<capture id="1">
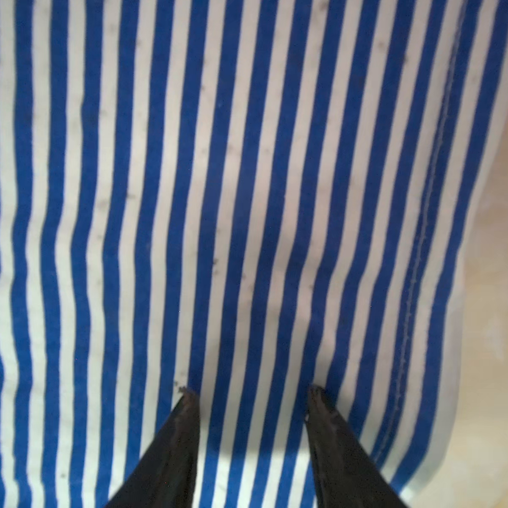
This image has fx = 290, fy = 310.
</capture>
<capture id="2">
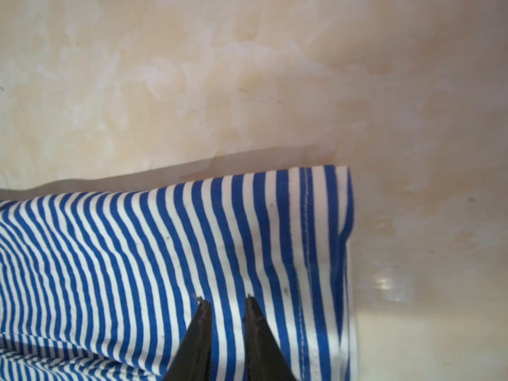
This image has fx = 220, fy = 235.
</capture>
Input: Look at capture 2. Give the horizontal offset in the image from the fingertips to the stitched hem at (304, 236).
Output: Centering the tool tip on the stitched hem at (304, 236) calls for a sideways translation of 34 mm right.
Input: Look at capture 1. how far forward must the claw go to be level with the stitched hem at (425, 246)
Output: The approach-axis offset between the TCP and the stitched hem at (425, 246) is 19 mm.
